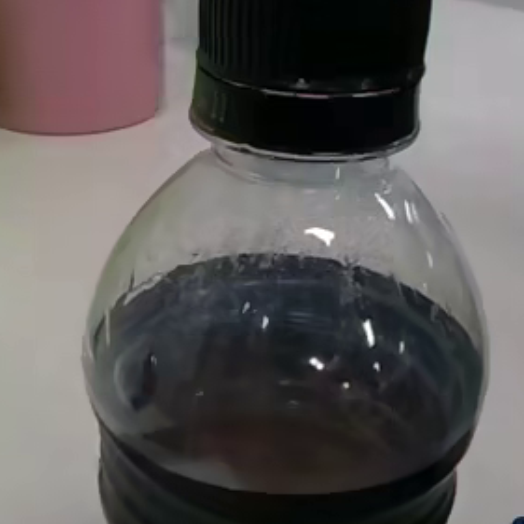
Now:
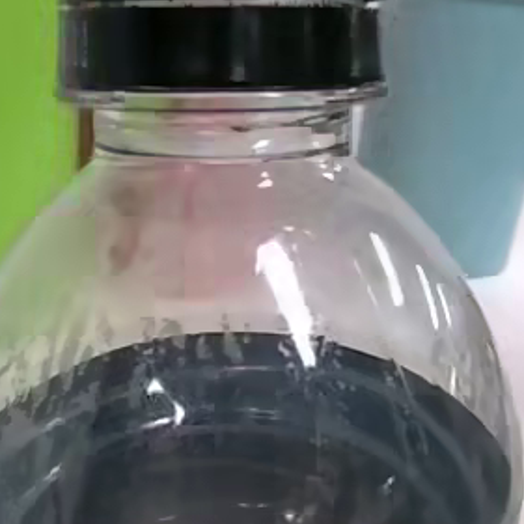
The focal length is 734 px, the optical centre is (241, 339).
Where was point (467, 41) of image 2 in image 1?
out of view
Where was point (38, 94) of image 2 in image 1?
out of view
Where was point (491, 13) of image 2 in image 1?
out of view
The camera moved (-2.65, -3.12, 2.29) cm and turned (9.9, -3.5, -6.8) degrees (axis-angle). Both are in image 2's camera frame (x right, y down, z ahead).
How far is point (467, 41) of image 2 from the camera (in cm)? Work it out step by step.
In image 1: out of view, so can't triangulate
Depth ≈ 54.1 cm
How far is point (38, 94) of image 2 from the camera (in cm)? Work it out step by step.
In image 1: out of view, so can't triangulate
Depth ≈ 40.8 cm
